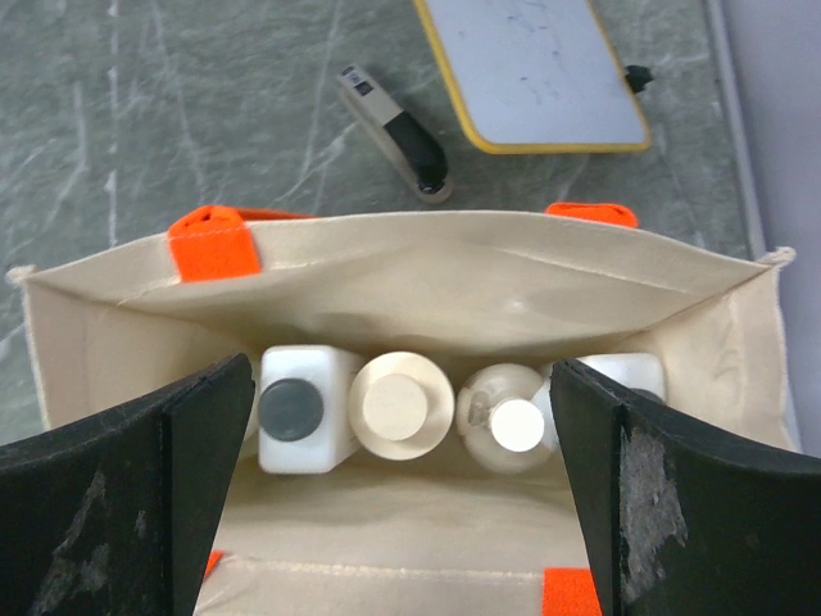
**what depth is the black cap near <298, 408> at
Round it. Spell it out.**
Twenty-eight centimetres.

**What is the true 3D distance from the yellow-framed flat board near <533, 71> to the black cap near <298, 408>? Round it. Spell it out.**
Thirty centimetres.

**Please check if the black cap near <298, 408>'s width goes beyond 8 centimetres.**
No.

**How wide do my fingers need to spread to hold the beige-capped bottle near <400, 406>? Round it. Spell it out.**
Seven centimetres.

**I'm trying to tell which is farther from the camera, the beige-capped bottle near <400, 406> or the yellow-framed flat board near <533, 71>.**
The yellow-framed flat board.

